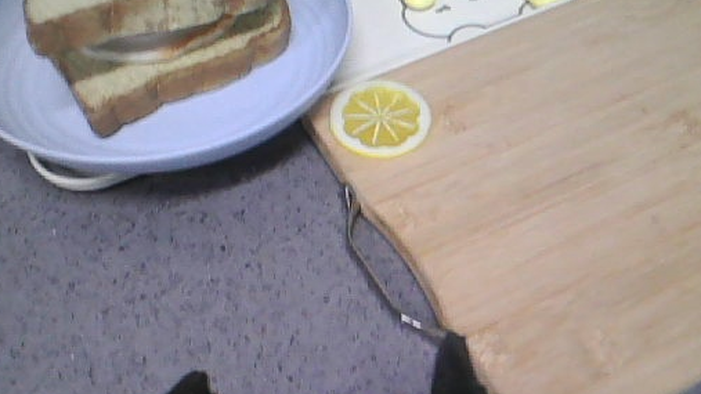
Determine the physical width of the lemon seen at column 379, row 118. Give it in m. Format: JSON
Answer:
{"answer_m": 0.057}
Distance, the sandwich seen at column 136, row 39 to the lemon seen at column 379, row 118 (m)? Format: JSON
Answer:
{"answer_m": 0.139}
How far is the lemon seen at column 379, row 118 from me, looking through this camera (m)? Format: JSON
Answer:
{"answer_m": 0.384}
